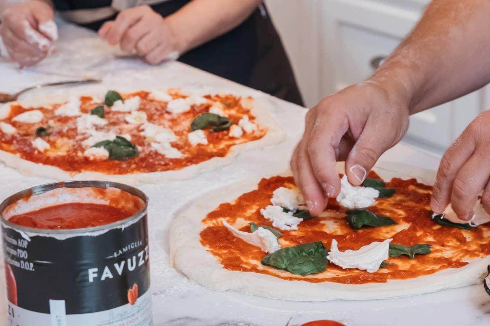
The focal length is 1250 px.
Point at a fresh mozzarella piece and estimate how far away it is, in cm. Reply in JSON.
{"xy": [360, 256], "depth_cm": 98.4}
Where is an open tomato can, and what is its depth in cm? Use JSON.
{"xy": [78, 286], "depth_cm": 82.7}
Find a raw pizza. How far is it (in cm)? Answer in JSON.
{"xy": [120, 133], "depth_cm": 129.3}
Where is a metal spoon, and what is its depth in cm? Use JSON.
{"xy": [15, 96], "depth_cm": 141.8}
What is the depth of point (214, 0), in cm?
161.6
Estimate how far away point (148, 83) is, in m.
1.47
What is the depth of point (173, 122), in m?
1.32
